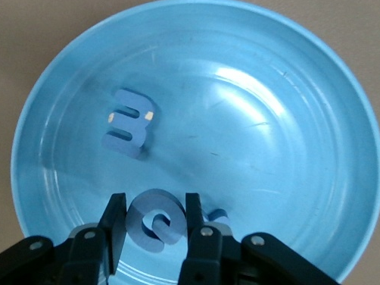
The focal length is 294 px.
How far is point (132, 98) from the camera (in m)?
0.167
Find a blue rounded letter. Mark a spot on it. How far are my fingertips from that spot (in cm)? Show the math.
Where the fingertips would meet: at (155, 211), depth ≈ 16.4 cm
Blue rounded letter: at (157, 226), depth ≈ 14.7 cm
Forward = object depth - fingertip depth = 14.7 - 16.4 = -1.7 cm
Right of the fingertips ≈ 0.2 cm
Down from the fingertips ≈ 0.1 cm
Total distance = sqrt(forward^2 + right^2 + down^2) = sqrt((-1.7)^2 + 0.2^2 + 0.1^2) = 1.7 cm
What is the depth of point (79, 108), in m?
0.166
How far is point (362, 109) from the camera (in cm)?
14.7
